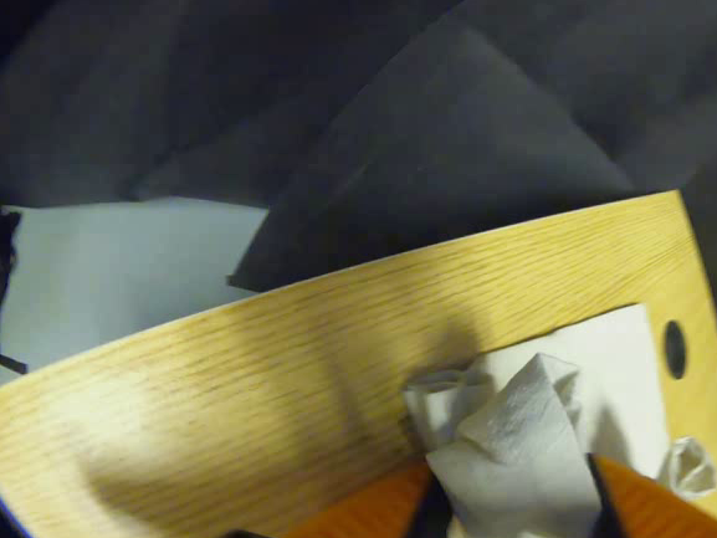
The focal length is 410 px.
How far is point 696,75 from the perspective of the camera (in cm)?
19.2

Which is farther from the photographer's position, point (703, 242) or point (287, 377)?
point (703, 242)

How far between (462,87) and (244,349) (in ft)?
1.034

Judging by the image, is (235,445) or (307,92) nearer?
(235,445)

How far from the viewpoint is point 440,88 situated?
0.332 metres

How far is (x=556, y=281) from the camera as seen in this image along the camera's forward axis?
0.193m

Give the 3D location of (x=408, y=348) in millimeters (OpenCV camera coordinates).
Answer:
(18, 34, 150)

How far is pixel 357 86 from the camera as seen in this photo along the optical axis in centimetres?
36.5

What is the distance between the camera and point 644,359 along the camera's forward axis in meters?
0.202

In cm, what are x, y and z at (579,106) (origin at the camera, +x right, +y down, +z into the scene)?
(17.8, -17.1, 28.6)

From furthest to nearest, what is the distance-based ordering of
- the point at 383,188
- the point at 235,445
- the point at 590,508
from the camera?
the point at 383,188, the point at 235,445, the point at 590,508

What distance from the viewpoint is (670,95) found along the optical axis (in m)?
0.222

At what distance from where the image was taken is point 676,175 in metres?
0.273

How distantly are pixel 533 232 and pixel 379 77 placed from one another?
256 millimetres

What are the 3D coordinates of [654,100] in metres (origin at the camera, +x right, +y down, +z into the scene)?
(0.226, -0.172, 0.237)

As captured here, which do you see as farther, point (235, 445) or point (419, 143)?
point (419, 143)

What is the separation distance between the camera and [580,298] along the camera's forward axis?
0.198 m

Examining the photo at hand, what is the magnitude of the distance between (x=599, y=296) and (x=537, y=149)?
0.635 ft

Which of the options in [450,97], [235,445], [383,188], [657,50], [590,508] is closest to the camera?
[590,508]

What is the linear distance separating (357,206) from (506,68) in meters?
0.251

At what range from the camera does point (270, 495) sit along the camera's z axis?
0.115 metres

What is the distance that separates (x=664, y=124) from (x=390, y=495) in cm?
36.3

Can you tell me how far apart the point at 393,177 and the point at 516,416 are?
362mm
